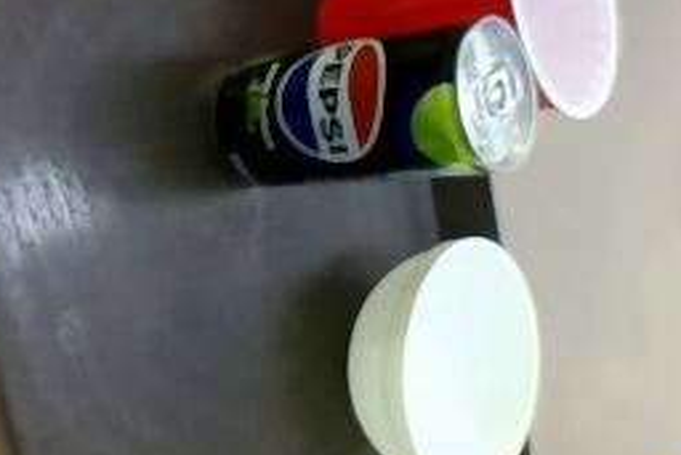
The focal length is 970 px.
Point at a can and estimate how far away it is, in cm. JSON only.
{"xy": [445, 99], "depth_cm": 29.6}
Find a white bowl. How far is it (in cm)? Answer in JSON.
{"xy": [445, 357], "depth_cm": 39.8}
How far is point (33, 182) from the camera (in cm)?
30.3
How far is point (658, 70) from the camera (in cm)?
77.0
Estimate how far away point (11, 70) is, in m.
0.30
